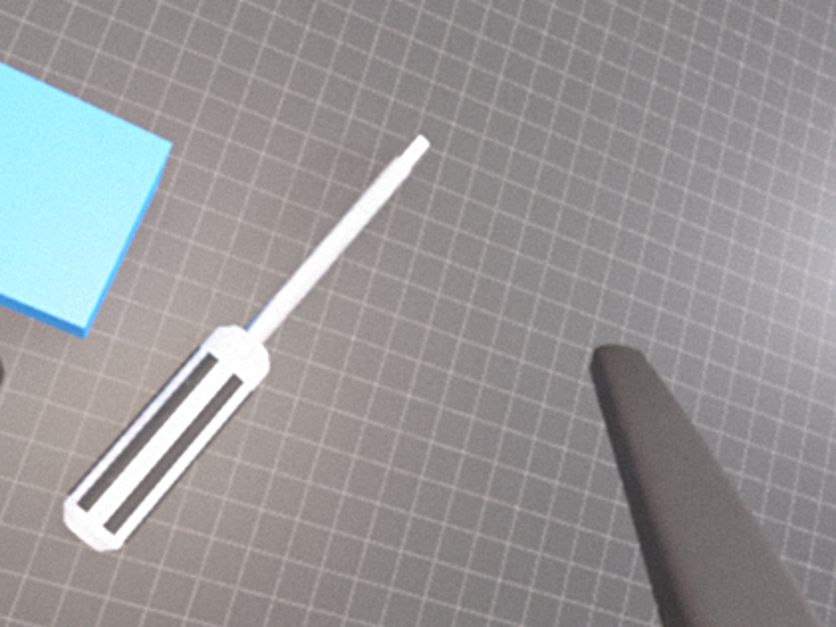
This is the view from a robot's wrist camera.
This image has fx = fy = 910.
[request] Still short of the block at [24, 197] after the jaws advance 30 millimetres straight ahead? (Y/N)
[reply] Y.
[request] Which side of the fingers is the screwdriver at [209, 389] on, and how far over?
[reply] Left by 27 millimetres.
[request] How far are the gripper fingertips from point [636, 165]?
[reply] About 192 millimetres.
